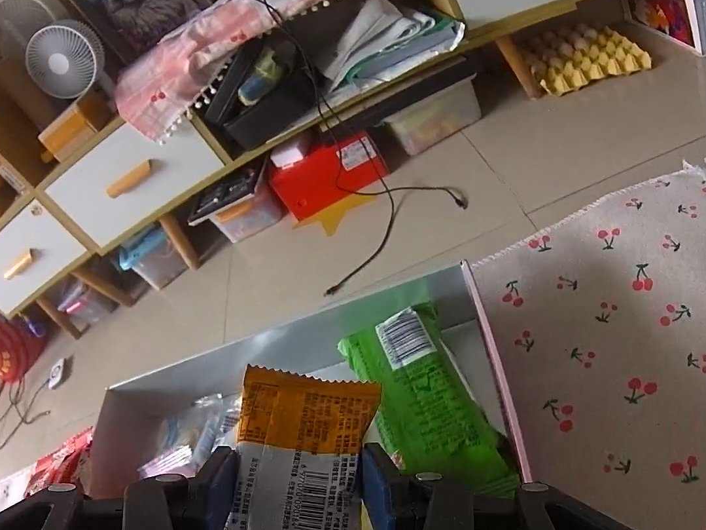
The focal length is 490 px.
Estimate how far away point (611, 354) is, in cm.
20.5
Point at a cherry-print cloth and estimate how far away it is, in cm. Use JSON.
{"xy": [658, 322], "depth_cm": 19.7}
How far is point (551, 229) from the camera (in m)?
0.266
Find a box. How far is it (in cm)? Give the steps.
Location: (342, 169)
Endpoints: (279, 199), (376, 150)
Span in pixels = √((376 - 279)² + (199 - 150)²) = 109 px
Actual span ≈ 22.6 cm
Distance from the camera = focal length × actual span / span in pixels = 490 × 22.6 / 109 = 101.6 cm
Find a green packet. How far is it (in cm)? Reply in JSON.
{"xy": [429, 420], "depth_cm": 19.3}
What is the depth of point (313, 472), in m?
0.131
